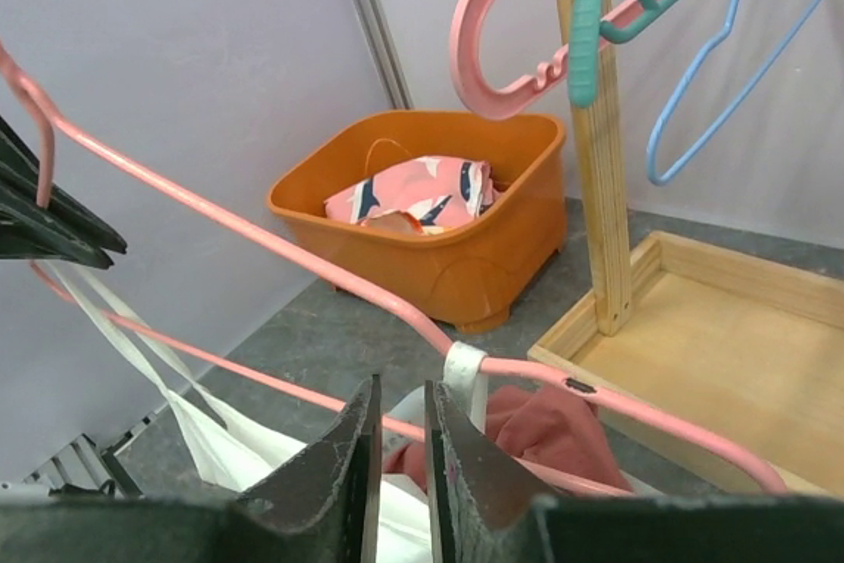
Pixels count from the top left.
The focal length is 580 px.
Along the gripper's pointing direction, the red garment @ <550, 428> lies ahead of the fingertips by 5 inches.
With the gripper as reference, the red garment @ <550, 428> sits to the right.
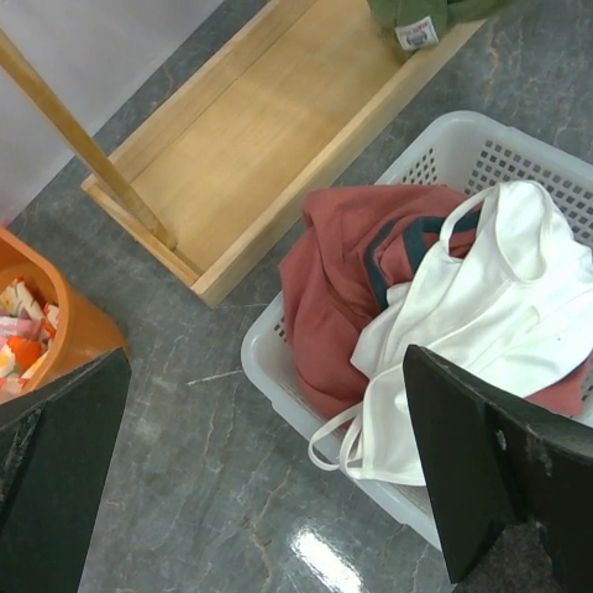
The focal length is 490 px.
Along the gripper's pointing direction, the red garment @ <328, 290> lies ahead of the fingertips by 8 inches.
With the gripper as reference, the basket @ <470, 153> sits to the right.
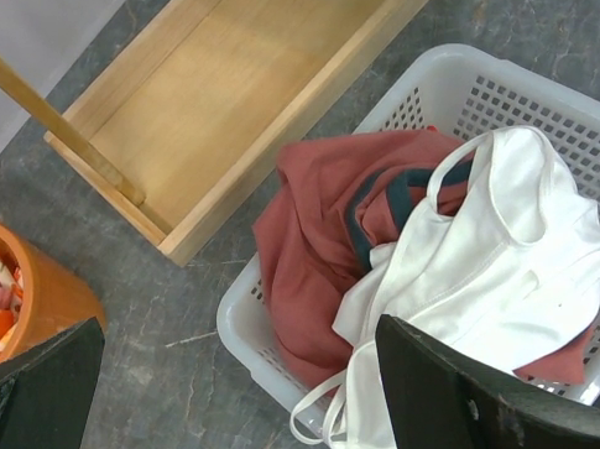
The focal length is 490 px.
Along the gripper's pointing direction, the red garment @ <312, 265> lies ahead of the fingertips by 7 inches.
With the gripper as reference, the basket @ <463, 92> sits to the right.
